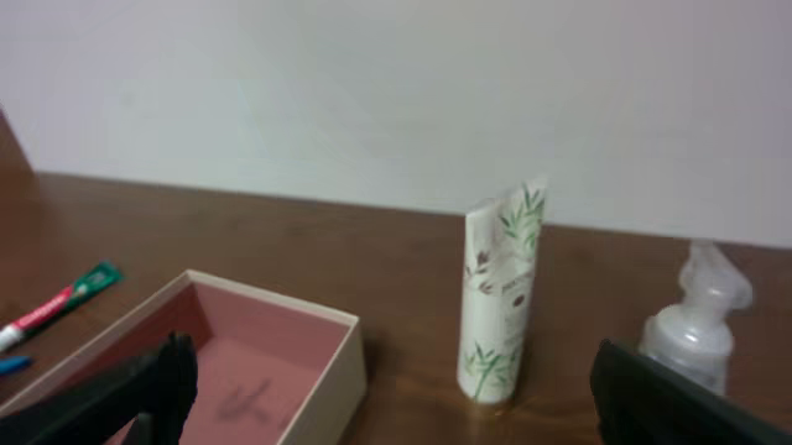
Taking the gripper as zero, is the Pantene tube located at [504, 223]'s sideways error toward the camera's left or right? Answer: Right.
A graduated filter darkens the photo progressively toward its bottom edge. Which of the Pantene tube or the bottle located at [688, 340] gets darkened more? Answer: The bottle.
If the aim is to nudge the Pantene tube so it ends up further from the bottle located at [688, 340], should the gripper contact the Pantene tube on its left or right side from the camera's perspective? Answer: Right.
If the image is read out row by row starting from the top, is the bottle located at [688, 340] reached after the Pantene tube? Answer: Yes.
